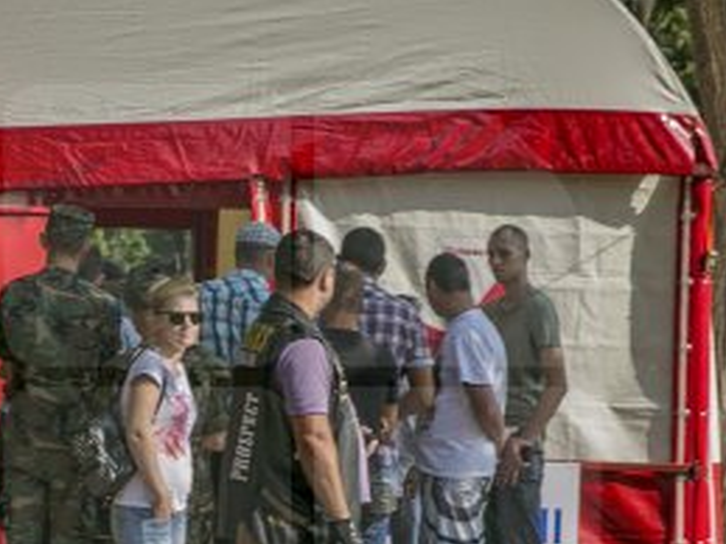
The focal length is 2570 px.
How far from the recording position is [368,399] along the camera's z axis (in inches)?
434

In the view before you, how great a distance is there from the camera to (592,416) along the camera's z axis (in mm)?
13028

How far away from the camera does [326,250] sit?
29.3 ft

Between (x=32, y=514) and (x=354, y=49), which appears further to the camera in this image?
(x=354, y=49)

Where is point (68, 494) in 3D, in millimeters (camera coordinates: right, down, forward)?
(-1262, 955, 10951)

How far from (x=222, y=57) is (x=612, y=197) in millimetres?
2097

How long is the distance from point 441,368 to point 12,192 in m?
2.79

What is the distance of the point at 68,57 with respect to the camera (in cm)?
1311

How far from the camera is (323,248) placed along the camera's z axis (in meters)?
8.94

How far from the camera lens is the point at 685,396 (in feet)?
42.7

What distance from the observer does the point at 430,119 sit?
507 inches

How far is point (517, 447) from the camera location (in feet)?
38.8

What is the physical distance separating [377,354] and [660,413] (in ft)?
8.09

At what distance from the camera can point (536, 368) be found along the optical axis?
11959 millimetres

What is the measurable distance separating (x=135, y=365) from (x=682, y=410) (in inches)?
171

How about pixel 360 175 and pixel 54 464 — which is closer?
pixel 54 464

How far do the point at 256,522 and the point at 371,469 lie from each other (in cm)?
218

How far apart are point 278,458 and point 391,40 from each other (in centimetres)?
460

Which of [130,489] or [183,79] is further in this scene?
[183,79]

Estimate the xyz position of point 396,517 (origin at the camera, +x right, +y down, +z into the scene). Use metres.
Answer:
(0.16, 1.14, 11.92)

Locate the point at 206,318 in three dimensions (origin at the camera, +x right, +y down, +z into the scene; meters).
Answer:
(-0.71, 0.21, 11.53)
